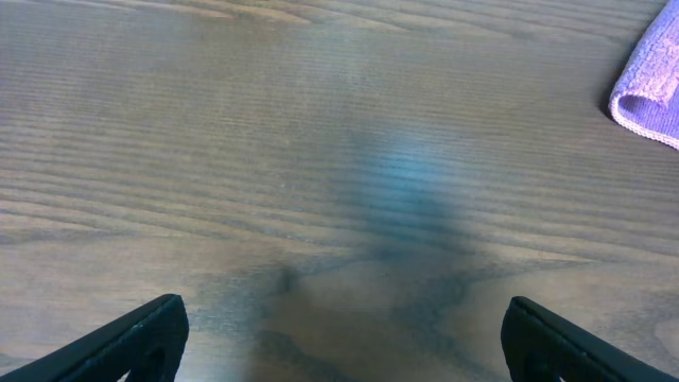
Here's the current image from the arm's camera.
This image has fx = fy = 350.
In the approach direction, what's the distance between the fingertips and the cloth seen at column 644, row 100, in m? 0.176 meters.
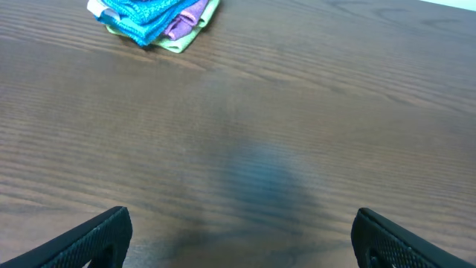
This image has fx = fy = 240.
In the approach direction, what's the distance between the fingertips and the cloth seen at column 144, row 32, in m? 0.213 meters.
